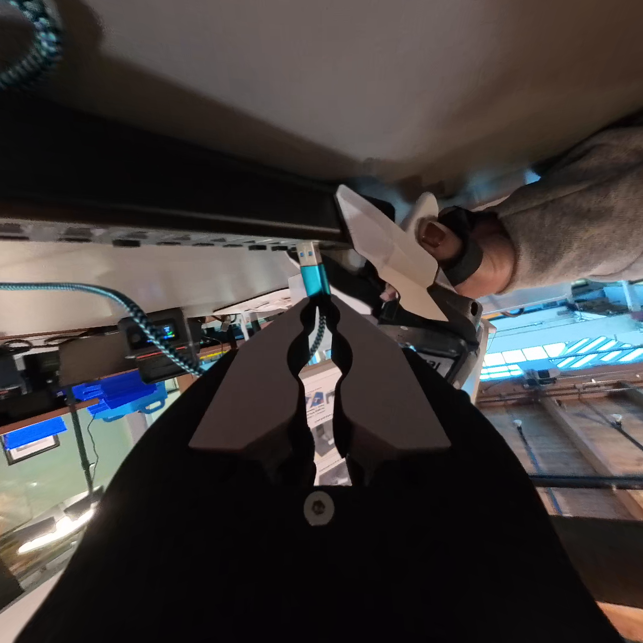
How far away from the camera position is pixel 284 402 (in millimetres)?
76

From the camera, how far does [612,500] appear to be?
2872mm

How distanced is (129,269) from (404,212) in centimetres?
21.1

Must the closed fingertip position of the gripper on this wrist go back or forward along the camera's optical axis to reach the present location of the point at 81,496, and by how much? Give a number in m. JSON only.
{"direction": "forward", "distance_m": 1.071}

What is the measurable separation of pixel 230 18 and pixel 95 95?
0.040m

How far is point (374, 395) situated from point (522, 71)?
0.130m

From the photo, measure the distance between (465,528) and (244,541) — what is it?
1.51 inches

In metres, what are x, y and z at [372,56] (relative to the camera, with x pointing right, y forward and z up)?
(0.015, 0.079, 0.077)

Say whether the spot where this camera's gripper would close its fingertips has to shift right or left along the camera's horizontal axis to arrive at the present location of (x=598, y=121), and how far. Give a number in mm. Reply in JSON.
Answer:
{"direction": "right", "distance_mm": 160}

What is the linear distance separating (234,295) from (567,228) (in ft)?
1.158

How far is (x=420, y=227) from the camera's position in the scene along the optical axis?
14.7 cm

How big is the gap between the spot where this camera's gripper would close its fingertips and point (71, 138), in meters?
0.112

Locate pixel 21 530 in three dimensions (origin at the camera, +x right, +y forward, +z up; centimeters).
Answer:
(-126.1, 113.6, -87.9)

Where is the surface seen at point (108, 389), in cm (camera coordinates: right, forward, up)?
(-117.6, 148.8, -37.6)

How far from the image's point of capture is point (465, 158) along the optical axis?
156mm

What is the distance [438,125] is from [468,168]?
67 mm

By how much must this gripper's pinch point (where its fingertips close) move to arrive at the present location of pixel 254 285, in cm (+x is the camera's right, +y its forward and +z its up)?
(-8.7, 19.8, 3.4)

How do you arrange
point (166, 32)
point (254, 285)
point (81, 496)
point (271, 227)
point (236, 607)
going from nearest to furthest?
1. point (236, 607)
2. point (166, 32)
3. point (271, 227)
4. point (254, 285)
5. point (81, 496)

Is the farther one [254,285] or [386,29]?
[254,285]

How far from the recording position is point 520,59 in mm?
94

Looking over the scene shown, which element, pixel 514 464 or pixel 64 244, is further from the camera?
pixel 64 244

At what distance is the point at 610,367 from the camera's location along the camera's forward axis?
13.806 feet

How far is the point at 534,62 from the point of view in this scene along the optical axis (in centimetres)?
9.7

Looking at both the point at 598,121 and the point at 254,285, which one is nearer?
the point at 598,121

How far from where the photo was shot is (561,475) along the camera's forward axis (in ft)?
10.826

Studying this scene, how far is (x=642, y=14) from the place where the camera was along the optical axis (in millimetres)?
89

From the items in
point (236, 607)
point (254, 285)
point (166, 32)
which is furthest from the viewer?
point (254, 285)
